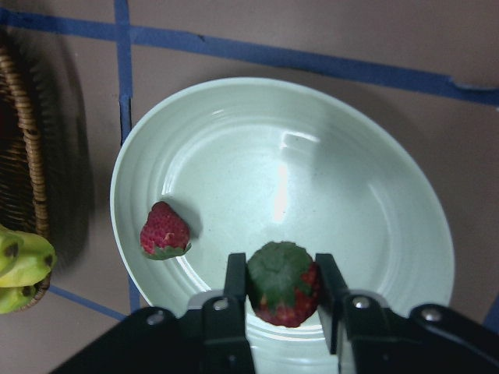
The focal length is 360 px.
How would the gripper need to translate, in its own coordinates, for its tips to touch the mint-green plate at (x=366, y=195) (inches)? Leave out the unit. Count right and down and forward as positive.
1.8, -1.1, 1.4
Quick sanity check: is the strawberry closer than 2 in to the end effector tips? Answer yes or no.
Yes
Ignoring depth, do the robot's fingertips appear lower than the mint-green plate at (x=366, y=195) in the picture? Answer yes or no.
Yes
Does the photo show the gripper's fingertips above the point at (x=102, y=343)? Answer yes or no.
Yes
